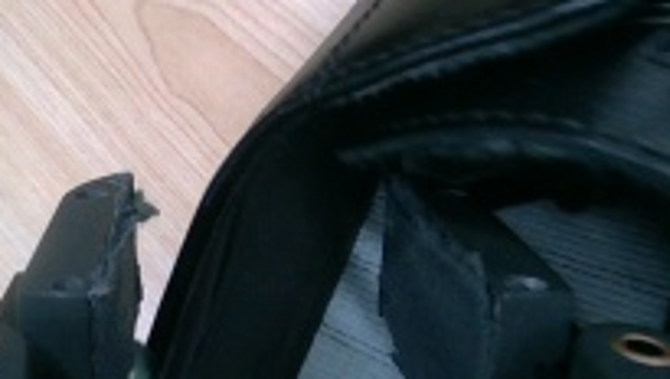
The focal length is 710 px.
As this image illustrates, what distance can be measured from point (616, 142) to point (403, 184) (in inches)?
1.32

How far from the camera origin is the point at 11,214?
20.5 cm

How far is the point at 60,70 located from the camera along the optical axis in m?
0.21

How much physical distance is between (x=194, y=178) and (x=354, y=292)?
0.180ft

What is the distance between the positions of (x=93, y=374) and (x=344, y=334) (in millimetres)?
104

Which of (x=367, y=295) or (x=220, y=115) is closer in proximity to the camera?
(x=367, y=295)

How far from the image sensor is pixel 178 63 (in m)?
0.20

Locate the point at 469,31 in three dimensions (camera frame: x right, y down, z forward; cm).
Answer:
(1.3, -1.6, 7.5)

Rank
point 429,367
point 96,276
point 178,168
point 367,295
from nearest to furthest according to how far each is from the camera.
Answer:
point 96,276, point 429,367, point 367,295, point 178,168

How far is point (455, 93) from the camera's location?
79 mm

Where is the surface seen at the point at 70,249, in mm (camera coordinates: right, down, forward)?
(-30, 7, 77)

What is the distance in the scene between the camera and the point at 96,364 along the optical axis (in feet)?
0.23

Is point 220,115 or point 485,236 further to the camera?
point 220,115

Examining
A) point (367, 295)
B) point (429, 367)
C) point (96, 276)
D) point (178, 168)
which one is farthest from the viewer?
point (178, 168)

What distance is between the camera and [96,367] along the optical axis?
0.232ft

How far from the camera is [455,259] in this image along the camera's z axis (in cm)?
8.3

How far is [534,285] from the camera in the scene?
0.08m

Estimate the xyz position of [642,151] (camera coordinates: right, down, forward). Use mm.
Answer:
(29, -4, 74)

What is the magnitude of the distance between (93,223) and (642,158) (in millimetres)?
59

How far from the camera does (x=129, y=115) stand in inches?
7.95

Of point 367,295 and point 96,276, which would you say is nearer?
point 96,276

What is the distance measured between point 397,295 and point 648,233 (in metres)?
0.07
